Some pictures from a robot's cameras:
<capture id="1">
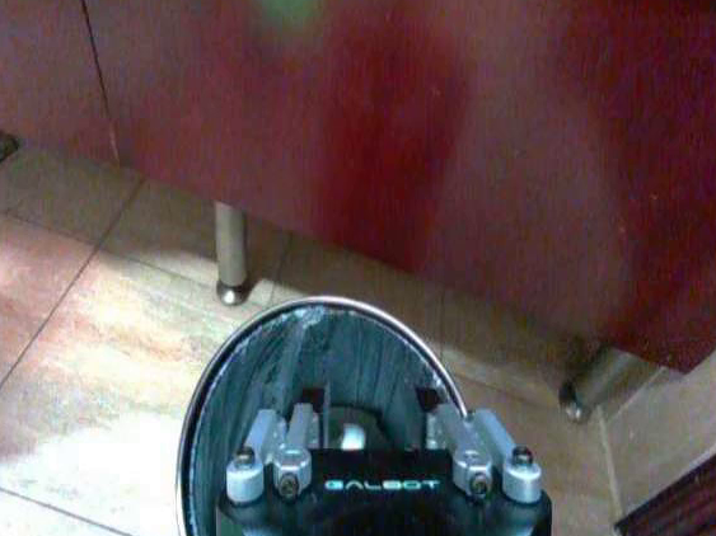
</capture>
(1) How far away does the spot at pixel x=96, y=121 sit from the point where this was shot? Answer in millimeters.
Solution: 504
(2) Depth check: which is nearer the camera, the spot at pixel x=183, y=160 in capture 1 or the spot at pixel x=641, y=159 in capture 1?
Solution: spot at pixel x=641, y=159 in capture 1
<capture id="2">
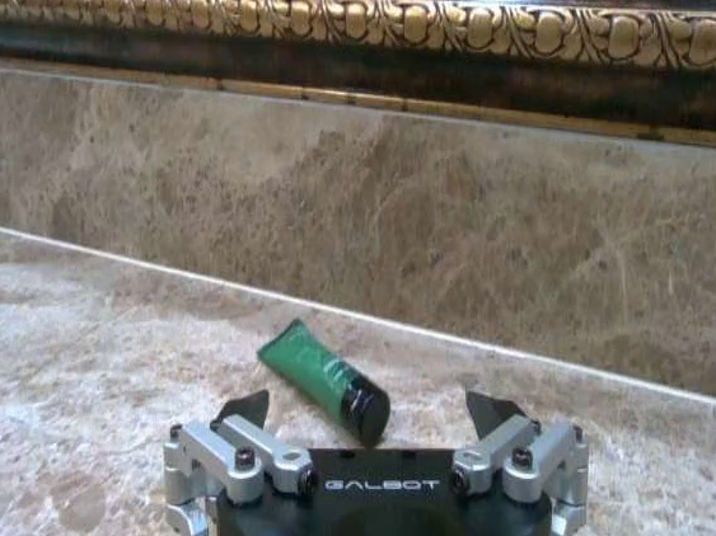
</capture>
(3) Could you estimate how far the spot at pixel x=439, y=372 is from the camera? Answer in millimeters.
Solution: 286
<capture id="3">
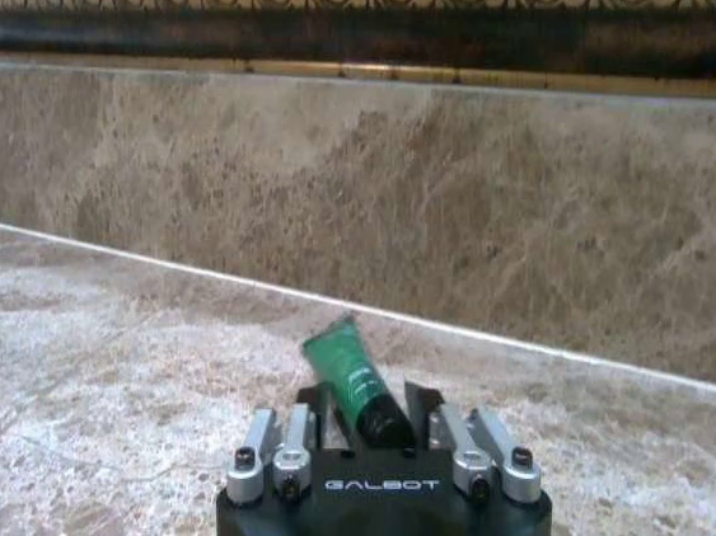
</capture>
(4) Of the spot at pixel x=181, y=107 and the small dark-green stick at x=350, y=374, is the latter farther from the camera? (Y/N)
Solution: N.
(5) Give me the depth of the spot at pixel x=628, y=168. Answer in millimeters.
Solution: 235
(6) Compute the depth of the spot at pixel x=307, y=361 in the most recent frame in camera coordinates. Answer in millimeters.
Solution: 256
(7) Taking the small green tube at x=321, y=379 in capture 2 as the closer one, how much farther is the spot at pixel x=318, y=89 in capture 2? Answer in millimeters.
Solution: 58
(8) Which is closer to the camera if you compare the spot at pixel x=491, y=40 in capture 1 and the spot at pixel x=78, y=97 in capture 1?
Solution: spot at pixel x=491, y=40 in capture 1
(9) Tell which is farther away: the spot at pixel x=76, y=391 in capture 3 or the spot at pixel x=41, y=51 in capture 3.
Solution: spot at pixel x=41, y=51 in capture 3
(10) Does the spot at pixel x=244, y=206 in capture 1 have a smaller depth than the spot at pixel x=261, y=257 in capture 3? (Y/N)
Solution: N.
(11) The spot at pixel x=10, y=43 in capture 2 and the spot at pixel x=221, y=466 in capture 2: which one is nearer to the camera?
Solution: spot at pixel x=221, y=466 in capture 2
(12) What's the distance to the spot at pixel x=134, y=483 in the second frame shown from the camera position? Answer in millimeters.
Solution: 199
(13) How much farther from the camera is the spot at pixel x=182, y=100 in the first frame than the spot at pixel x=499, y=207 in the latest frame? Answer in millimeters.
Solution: 204
